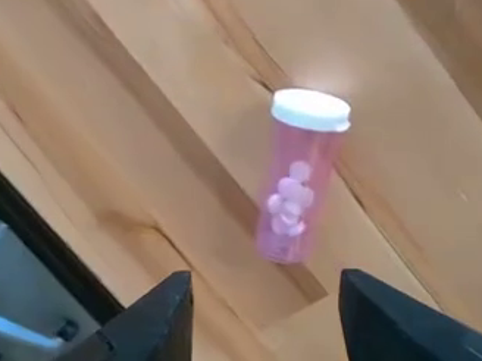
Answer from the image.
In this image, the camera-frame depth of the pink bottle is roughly 192 mm.
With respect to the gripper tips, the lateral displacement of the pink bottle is 16 mm right.
